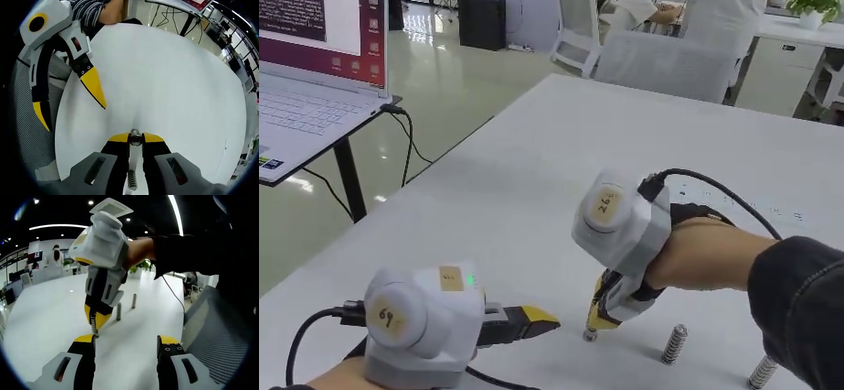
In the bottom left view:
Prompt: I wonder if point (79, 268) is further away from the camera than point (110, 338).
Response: yes

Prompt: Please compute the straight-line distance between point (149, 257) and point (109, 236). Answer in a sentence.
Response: In the real scene, point (149, 257) and point (109, 236) are separated by 4.4 inches, point to point.

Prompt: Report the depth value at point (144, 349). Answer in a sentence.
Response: From where the picture was taken, point (144, 349) is about 6.5 inches away.

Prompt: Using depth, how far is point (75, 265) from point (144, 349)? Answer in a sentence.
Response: Measured point to point, point (75, 265) and point (144, 349) are 121.3 inches apart.

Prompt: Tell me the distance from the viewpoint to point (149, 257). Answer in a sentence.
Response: The z-distance from the camera to point (149, 257) is 6.6 inches.

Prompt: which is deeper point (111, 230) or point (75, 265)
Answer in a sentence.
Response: In this photo, of point (111, 230) and point (75, 265), the more distant one is point (75, 265).

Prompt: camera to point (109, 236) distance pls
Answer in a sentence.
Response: Seen from the camera, point (109, 236) lies at a depth of 3.2 inches.

